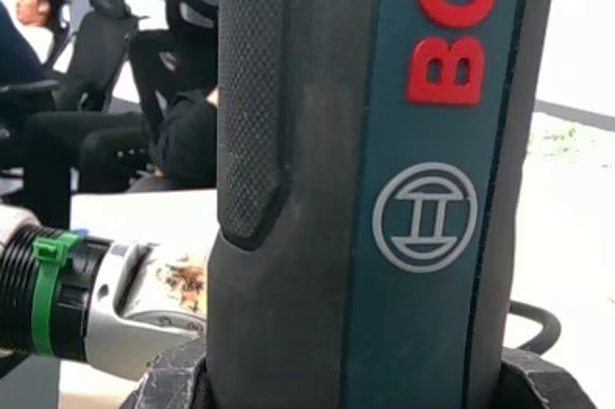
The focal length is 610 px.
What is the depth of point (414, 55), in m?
0.06
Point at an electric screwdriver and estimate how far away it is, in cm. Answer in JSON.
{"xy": [383, 39], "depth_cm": 5.8}
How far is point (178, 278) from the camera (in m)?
0.25
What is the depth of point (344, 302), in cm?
6.4
